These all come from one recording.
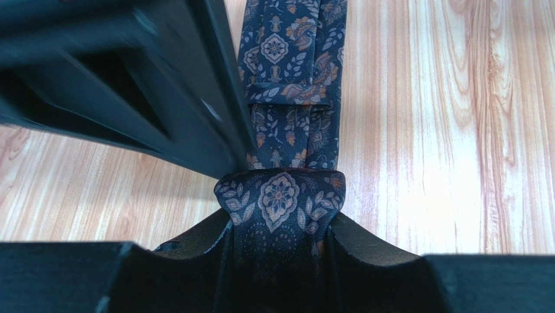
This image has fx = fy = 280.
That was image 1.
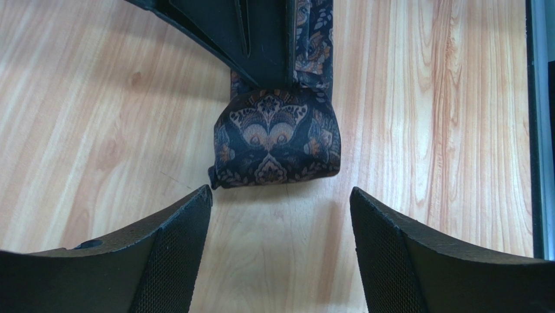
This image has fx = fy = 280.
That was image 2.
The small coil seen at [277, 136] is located 34 mm from the end effector's fingertips.
